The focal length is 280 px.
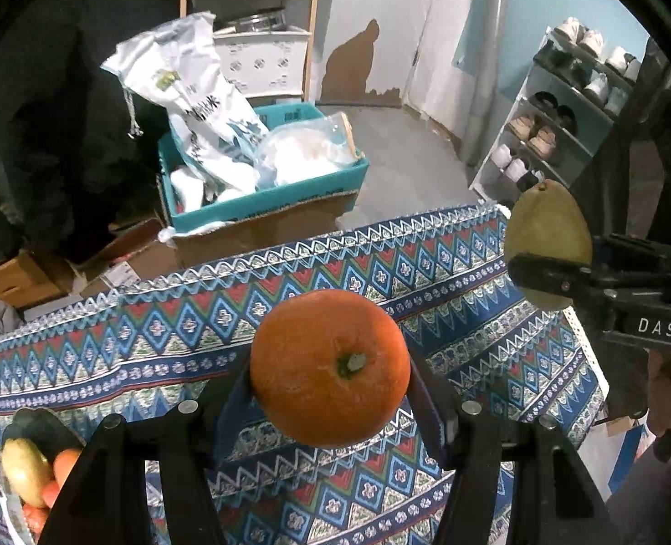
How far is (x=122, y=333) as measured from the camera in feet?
0.674

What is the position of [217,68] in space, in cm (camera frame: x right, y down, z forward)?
(-21.3, -37.6, 37.6)

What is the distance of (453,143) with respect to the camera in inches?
56.00

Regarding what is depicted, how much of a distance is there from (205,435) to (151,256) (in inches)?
24.07

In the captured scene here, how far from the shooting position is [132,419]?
0.169 meters

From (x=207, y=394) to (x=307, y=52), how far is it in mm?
681

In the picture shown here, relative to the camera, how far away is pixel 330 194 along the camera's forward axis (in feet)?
1.574

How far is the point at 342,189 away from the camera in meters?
0.491

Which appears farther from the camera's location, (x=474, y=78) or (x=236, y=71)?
(x=474, y=78)

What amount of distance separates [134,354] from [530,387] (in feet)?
1.481

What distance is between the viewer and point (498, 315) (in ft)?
1.094

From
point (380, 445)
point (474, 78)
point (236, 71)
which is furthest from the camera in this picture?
point (474, 78)

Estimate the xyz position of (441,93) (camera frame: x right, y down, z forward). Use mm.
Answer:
(646, -1084, 1346)

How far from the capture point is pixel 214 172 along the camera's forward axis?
40.4cm

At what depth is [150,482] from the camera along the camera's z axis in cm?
14.2

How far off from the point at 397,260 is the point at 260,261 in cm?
16.5

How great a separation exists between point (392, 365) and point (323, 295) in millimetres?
34

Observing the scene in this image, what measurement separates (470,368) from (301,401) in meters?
0.278

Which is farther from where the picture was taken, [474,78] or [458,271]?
[474,78]

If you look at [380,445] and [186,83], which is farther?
[186,83]

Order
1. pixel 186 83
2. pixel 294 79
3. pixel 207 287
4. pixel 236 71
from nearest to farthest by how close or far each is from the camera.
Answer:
pixel 207 287
pixel 186 83
pixel 236 71
pixel 294 79

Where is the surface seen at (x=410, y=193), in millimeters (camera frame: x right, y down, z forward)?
(298, -312, 1051)

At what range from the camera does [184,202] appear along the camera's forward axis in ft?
1.326
